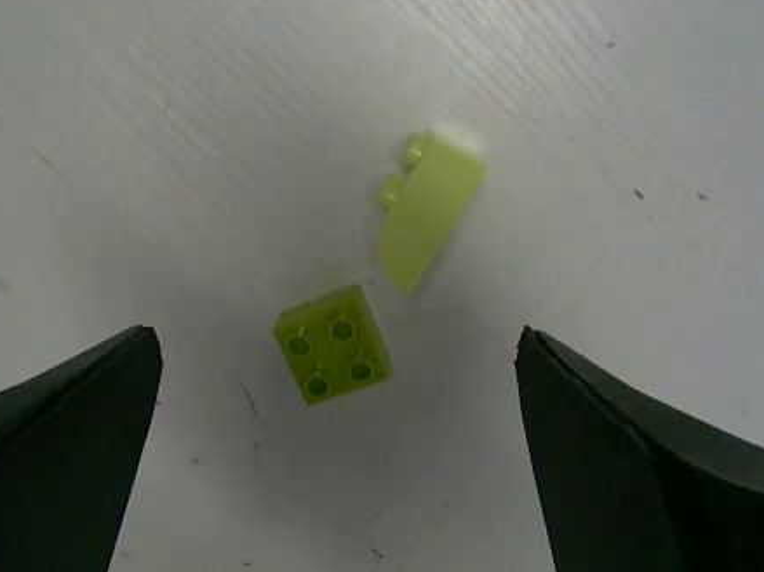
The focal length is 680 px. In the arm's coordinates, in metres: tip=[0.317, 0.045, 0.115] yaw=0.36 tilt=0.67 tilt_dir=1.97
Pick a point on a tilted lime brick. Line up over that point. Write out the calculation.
Tilted lime brick: at (430, 206)
Going straight down, the gripper lands at: (356, 253)
Offset right in the picture: about 0.023 m
Offset up in the picture: about 0.022 m
Picture right, in the arm's axes = (cos(yaw), sin(yaw)) = (cos(0.36), sin(0.36)) = (0.936, 0.352)
Picture up, in the arm's axes = (-sin(yaw), cos(yaw)) = (-0.352, 0.936)
Move = offset right * picture right + offset up * picture up = 0.023 * (0.936, 0.352) + 0.022 * (-0.352, 0.936) = (0.014, 0.029) m
Goal = tip + move = (0.317, 0.045) + (0.014, 0.029) = (0.331, 0.074) m
Distance to move = sqrt(0.014^2 + 0.029^2) = 0.032 m
Lined up before the move (within 0.02 m)? 0.032 >= 0.02, so no
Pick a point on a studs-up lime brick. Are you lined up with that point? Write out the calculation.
Studs-up lime brick: at (333, 345)
Going straight down, the gripper lands at: (356, 253)
Offset right in the picture: about -0.007 m
Offset up in the picture: about -0.028 m
Picture right, in the arm's axes = (cos(yaw), sin(yaw)) = (cos(0.36), sin(0.36)) = (0.936, 0.352)
Picture up, in the arm's axes = (-sin(yaw), cos(yaw)) = (-0.352, 0.936)
Move = offset right * picture right + offset up * picture up = -0.007 * (0.936, 0.352) + (-0.028) * (-0.352, 0.936) = (0.003, -0.029) m
Goal = tip + move = (0.317, 0.045) + (0.003, -0.029) = (0.320, 0.016) m
Distance to move = sqrt(0.003^2 + (-0.029)^2) = 0.029 m
Lined up (within 0.02 m)? 0.029 >= 0.02, so no
